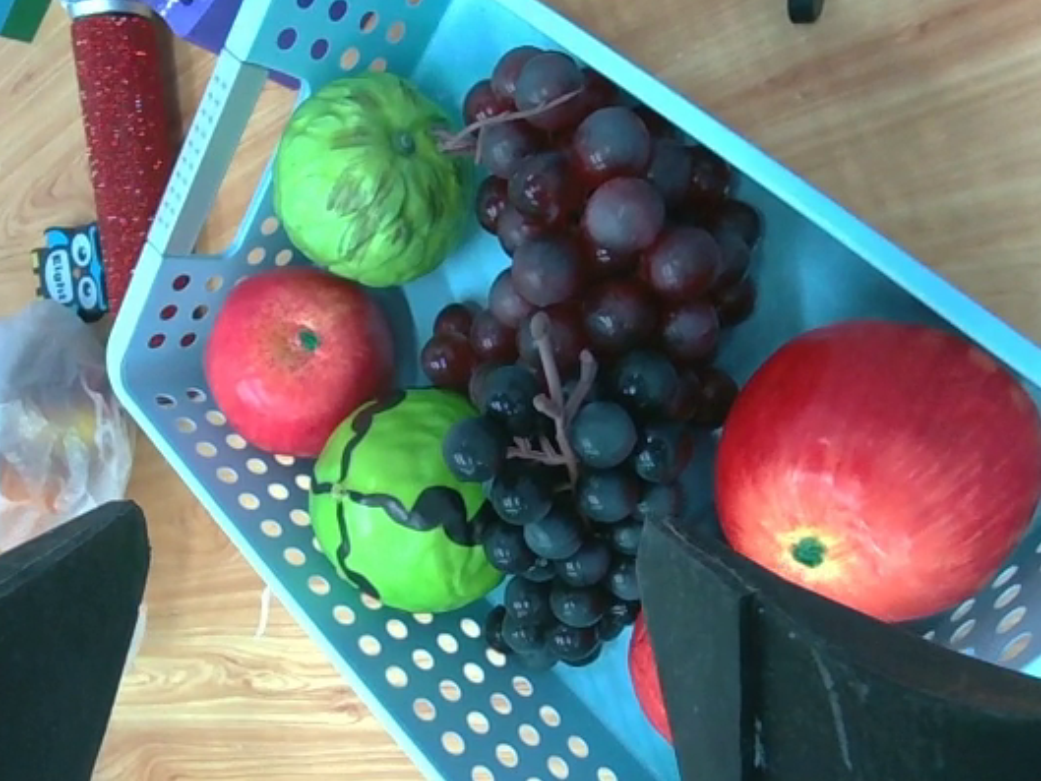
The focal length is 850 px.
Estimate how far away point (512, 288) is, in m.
0.26
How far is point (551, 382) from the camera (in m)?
0.23
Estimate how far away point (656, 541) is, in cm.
13.4
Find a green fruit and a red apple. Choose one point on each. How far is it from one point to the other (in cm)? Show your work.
Green fruit: pixel (370, 181), depth ~ 27.3 cm
Red apple: pixel (880, 461), depth ~ 19.5 cm
Difference in the image plane ~ 15.1 cm
Depth difference = 27.3 - 19.5 = 7.8 cm
Straight-line distance = sqrt(difference in the image plane**2 + depth difference**2) = sqrt(15.1**2 + 7.8**2) = 17.0 cm
